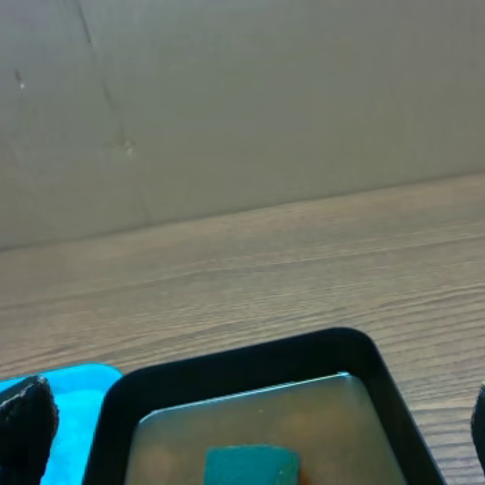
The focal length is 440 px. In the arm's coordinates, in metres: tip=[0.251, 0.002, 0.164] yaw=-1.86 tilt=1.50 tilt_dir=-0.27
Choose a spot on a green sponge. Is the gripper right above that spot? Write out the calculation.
Green sponge: at (257, 464)
Going straight down, the gripper lands: below the image
Gap right in the image ~ -0.027 m
Gap up in the image ~ 0.085 m
Image right, in the arm's axes = (cos(yaw), sin(yaw)) = (cos(-1.86), sin(-1.86)) = (-0.285, -0.958)
Image up, in the arm's axes = (-sin(yaw), cos(yaw)) = (0.958, -0.285)
Move = gap right * image right + gap up * image up = -0.027 * (-0.285, -0.958) + 0.085 * (0.958, -0.285) = (0.089, 0.002) m
Target = tip + move = (0.251, 0.002) + (0.089, 0.002) = (0.340, 0.004) m
Distance to move = sqrt(0.089**2 + 0.002**2) = 0.089 m
Lined up (within 0.02 m)? 0.089 >= 0.02, so no
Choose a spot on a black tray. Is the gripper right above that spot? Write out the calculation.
Black tray: at (311, 356)
Going straight down, the gripper lands: below the image
Gap right in the image ~ 0.009 m
Gap up in the image ~ 0.174 m
Image right, in the arm's axes = (cos(yaw), sin(yaw)) = (cos(-1.86), sin(-1.86)) = (-0.285, -0.958)
Image up, in the arm's axes = (-sin(yaw), cos(yaw)) = (0.958, -0.285)
Move = gap right * image right + gap up * image up = 0.009 * (-0.285, -0.958) + 0.174 * (0.958, -0.285) = (0.164, -0.058) m
Target = tip + move = (0.251, 0.002) + (0.164, -0.058) = (0.415, -0.056) m
Distance to move = sqrt(0.164**2 + (-0.058)**2) = 0.174 m
Lined up (within 0.02 m)? 0.174 >= 0.02, so no
